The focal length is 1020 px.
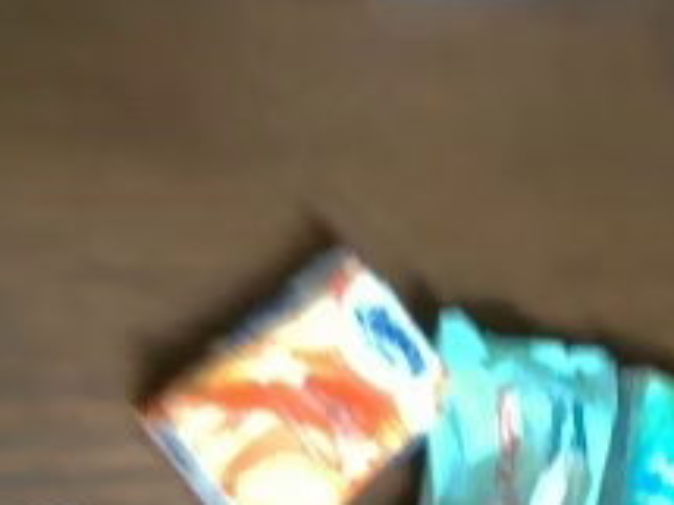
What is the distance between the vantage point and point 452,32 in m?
0.357

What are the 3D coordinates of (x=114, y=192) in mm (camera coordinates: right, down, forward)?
(-61, -17, 292)

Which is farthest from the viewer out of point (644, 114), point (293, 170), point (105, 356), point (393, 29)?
point (644, 114)

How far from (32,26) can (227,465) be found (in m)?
0.132

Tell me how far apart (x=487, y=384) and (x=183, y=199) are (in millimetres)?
105

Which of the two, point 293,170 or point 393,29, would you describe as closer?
point 293,170

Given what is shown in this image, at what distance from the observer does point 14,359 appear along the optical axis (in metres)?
0.273

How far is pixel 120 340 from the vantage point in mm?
286

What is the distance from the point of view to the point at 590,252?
0.371 metres

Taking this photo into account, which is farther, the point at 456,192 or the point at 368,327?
the point at 456,192

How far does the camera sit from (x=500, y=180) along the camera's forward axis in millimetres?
356

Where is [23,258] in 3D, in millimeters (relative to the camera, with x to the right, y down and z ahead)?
(-82, 1, 278)

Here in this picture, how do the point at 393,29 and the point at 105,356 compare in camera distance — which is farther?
the point at 393,29

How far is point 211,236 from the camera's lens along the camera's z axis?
0.996ft

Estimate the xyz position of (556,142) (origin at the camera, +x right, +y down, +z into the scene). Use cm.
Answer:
(8.2, -4.1, 37.1)

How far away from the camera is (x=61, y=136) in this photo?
0.288 metres

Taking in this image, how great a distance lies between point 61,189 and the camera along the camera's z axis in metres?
0.286

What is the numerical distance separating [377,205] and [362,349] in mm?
61

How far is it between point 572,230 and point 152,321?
6.26 inches

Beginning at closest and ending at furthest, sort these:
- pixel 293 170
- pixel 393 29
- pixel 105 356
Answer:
pixel 105 356 < pixel 293 170 < pixel 393 29

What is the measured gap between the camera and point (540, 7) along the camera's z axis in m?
0.378

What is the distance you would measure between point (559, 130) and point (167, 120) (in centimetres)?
15.0

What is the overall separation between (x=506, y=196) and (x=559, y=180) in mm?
26
